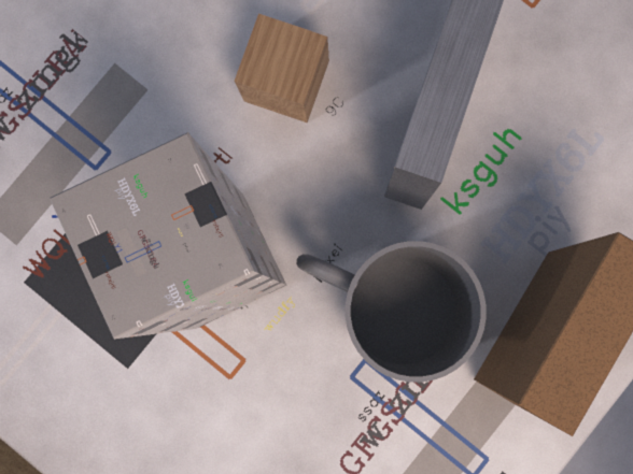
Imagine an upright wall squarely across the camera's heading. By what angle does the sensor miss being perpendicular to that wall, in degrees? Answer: 6 deg
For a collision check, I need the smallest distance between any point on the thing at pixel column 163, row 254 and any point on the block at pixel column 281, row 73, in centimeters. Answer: 6.2cm
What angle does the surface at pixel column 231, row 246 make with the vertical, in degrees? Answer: 90 deg
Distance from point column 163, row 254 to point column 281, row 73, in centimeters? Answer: 18.9cm
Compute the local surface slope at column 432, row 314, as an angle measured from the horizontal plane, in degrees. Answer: 0 deg
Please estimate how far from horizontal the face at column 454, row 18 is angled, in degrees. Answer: 0 deg
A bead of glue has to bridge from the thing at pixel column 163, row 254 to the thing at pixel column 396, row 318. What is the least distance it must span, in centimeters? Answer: 1.4cm
